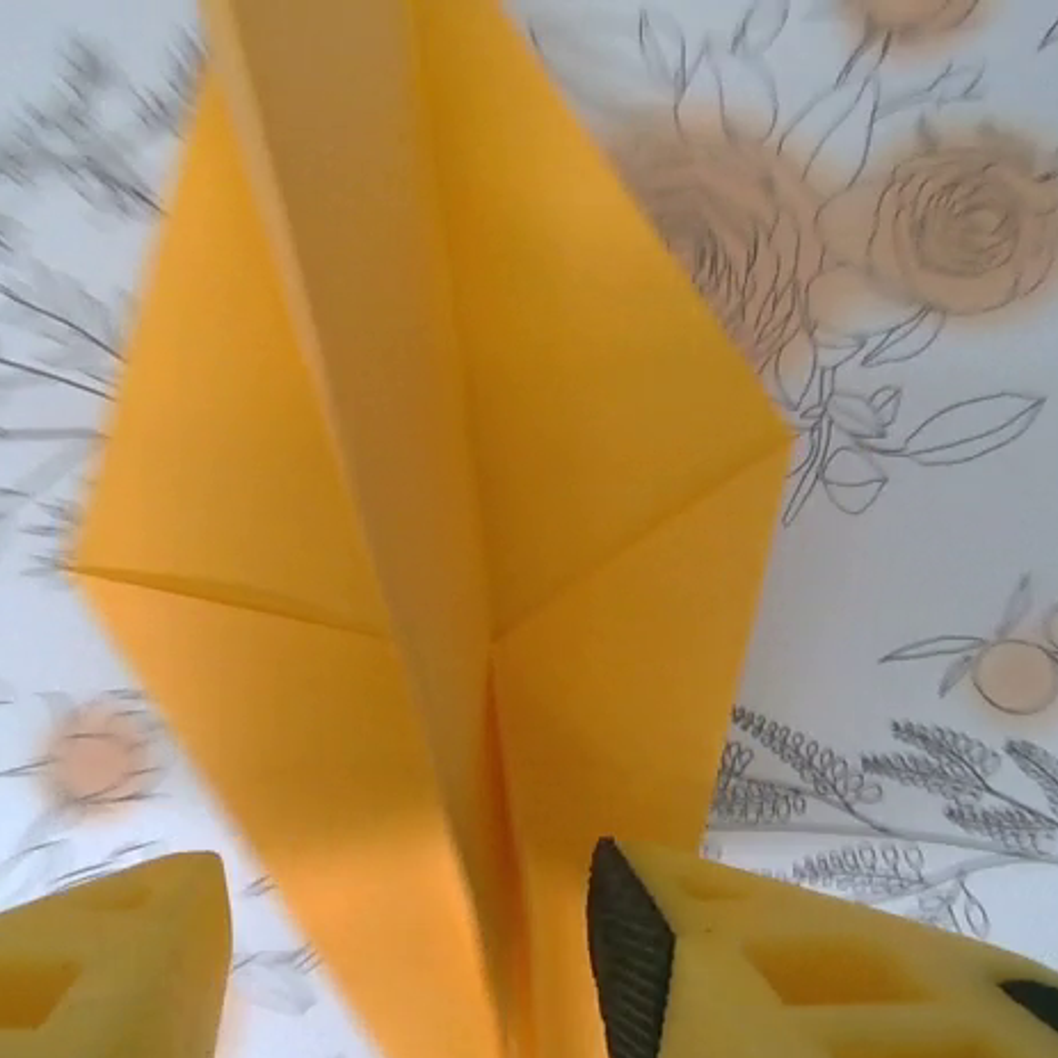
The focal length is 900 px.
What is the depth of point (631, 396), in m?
0.120
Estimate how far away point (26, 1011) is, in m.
0.070
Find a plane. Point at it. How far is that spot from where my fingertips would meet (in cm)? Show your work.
Where the fingertips would meet: pixel (415, 887), depth ≈ 9.3 cm
Plane: pixel (419, 455), depth ≈ 11.1 cm
Forward = object depth − fingertip depth = 11.1 − 9.3 = 1.8 cm
Right of the fingertips ≈ 0.1 cm
Down from the fingertips ≈ -4.7 cm
Distance = √(forward² + right² + down²) = √(1.8² + 0.1² + (-4.7)²) = 5.0 cm
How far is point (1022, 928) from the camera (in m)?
0.125
